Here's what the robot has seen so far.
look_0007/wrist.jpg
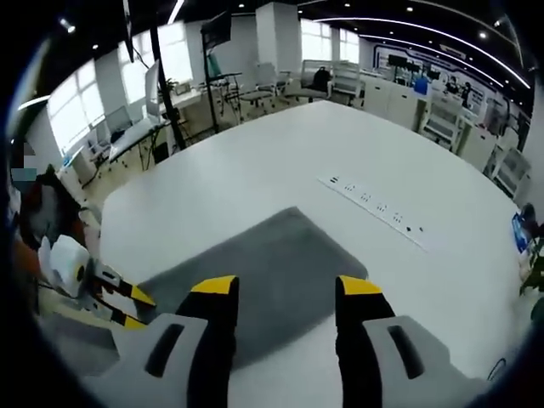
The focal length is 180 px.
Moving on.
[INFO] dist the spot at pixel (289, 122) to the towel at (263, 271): 0.59 meters
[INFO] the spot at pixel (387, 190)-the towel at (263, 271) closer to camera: The towel at (263, 271)
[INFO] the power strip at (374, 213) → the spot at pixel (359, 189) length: 0.08 meters
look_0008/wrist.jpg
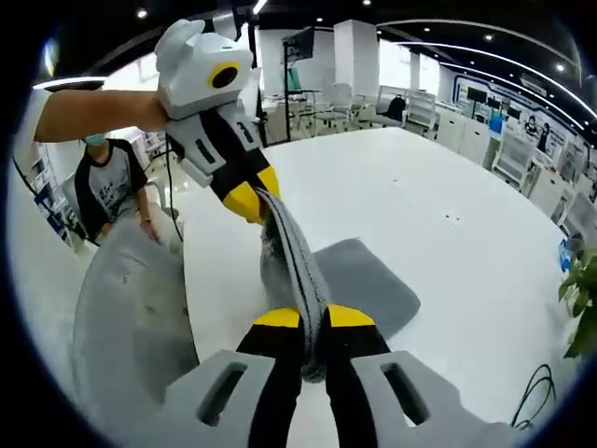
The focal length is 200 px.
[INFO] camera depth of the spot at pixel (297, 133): 3.36 meters
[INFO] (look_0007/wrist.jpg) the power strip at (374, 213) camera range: 0.33 meters
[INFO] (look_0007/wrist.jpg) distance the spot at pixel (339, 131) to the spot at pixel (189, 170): 0.53 meters
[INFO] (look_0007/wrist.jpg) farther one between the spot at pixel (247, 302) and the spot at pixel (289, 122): The spot at pixel (289, 122)
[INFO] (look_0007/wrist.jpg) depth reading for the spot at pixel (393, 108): 1.86 meters
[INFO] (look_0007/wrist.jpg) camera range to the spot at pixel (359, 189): 0.38 meters
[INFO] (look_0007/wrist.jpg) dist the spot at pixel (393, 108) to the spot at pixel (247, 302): 2.65 meters
